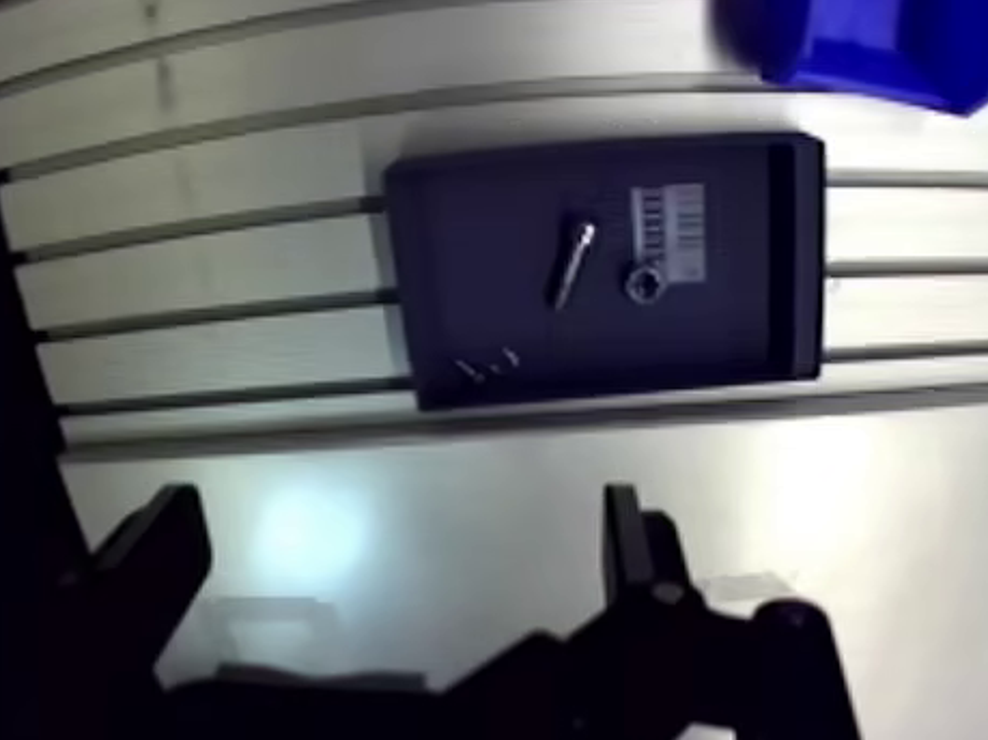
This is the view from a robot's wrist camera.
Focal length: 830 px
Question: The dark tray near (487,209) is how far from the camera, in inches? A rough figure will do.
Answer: ~16 in.

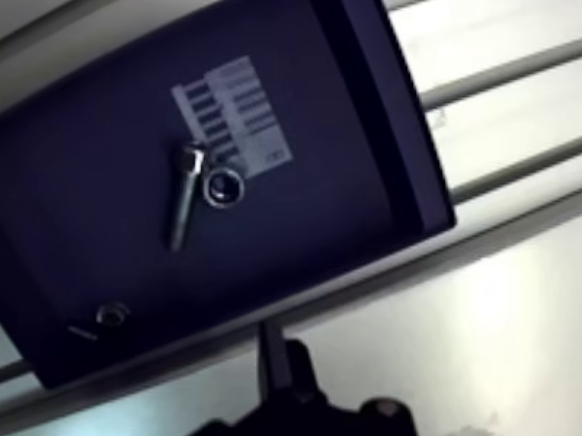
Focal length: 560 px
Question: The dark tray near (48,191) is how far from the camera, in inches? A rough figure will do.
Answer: ~10 in.

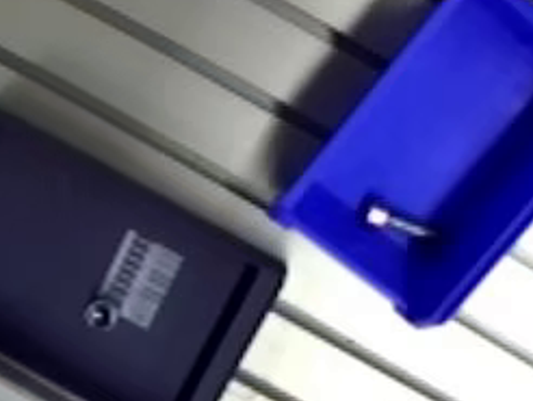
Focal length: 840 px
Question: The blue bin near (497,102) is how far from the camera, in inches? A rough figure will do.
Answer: ~18 in.

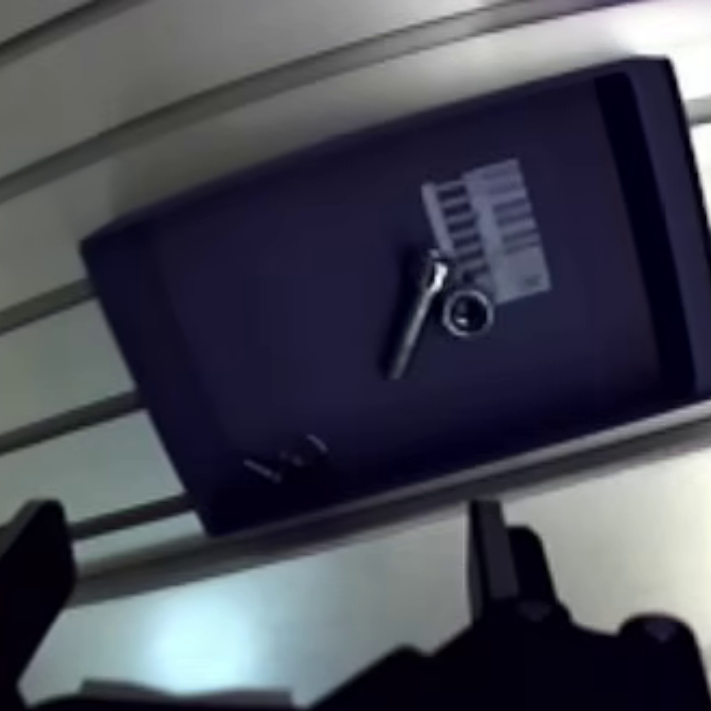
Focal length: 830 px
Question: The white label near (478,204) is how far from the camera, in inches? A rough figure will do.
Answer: ~11 in.

